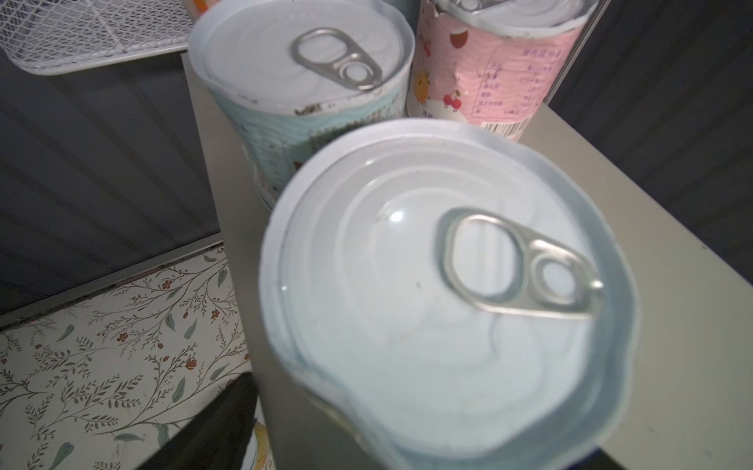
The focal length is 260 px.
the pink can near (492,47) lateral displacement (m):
right by 0.049
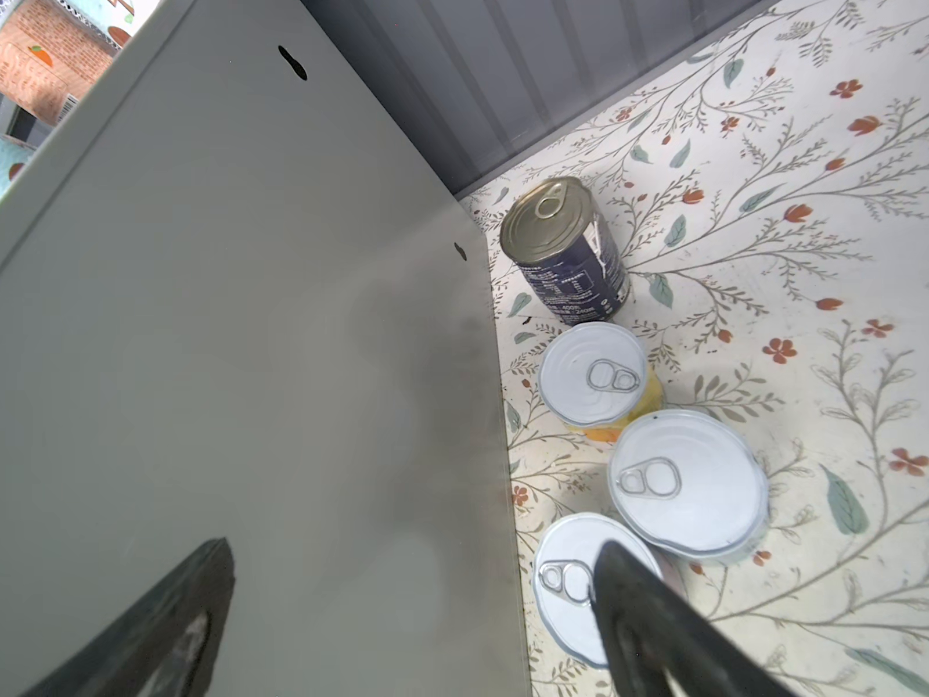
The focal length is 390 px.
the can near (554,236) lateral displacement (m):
right by 0.110
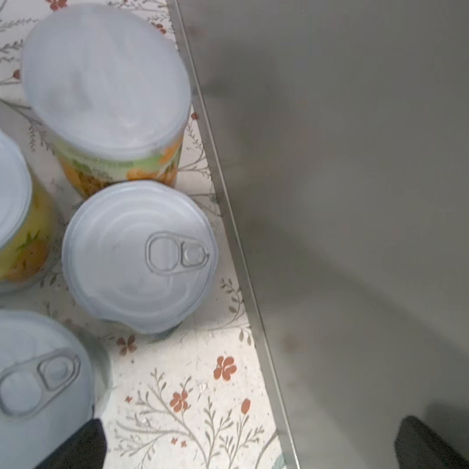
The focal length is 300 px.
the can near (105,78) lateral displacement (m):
left by 0.067
